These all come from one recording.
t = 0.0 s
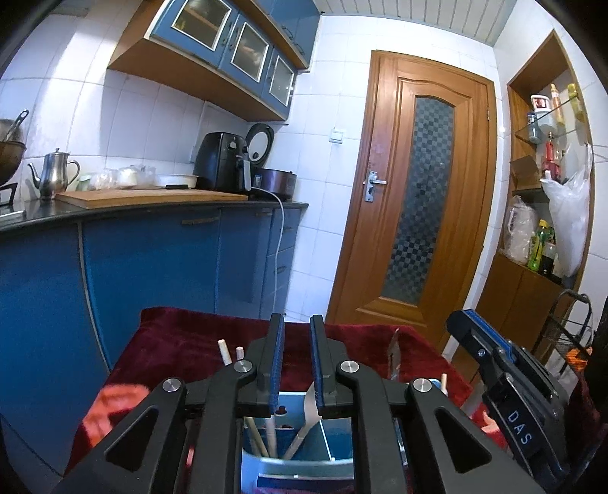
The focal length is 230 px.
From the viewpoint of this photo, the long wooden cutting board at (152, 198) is 448 millimeters away.
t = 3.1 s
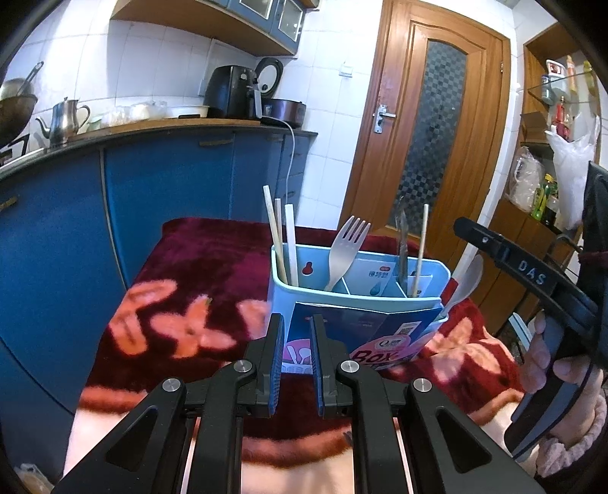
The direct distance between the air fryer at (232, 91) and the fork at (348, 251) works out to 999 millimeters.
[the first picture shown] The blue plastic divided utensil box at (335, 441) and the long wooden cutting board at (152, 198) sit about 560 millimeters from each other.
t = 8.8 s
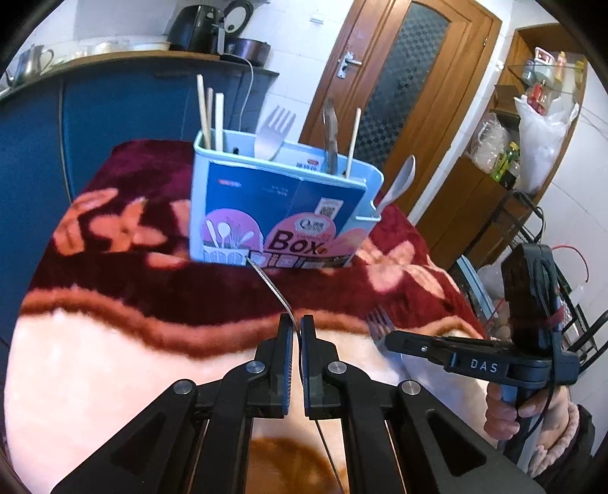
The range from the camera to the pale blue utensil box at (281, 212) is 181 millimeters.
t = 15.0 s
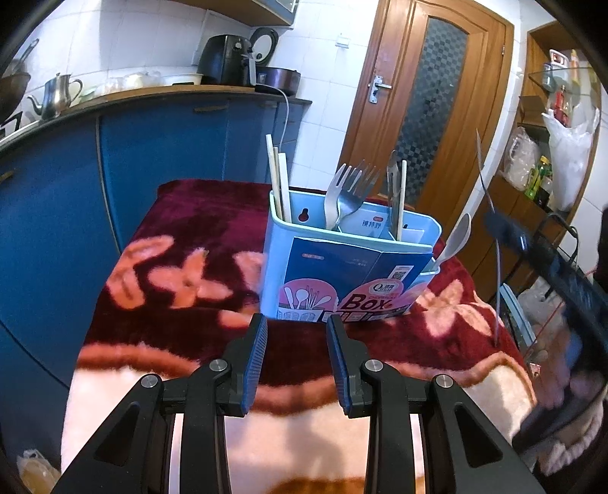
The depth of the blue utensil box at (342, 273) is 183 millimeters.
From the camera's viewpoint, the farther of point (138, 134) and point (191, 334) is point (138, 134).
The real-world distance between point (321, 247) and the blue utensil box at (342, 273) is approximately 33 millimeters.
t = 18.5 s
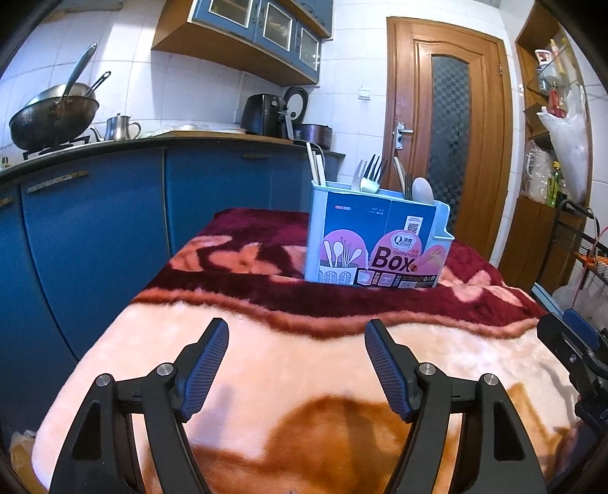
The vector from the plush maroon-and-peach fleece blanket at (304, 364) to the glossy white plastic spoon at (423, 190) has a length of 217 millimeters.
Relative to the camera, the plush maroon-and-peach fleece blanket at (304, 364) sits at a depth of 160 millimeters.
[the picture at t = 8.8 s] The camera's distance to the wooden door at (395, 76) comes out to 945 millimeters.
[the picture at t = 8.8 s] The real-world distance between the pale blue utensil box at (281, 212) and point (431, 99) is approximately 1432 millimeters.
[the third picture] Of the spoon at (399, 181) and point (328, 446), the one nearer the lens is point (328, 446).
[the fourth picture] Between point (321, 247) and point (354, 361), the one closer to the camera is point (354, 361).
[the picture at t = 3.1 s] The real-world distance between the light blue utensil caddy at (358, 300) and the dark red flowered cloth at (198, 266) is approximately 258 millimeters.
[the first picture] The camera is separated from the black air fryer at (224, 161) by 932 millimeters.
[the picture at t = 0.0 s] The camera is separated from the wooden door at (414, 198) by 1198 millimeters.
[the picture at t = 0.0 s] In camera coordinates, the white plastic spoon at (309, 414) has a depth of 157 millimeters.
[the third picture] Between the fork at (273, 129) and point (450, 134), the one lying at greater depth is point (450, 134).
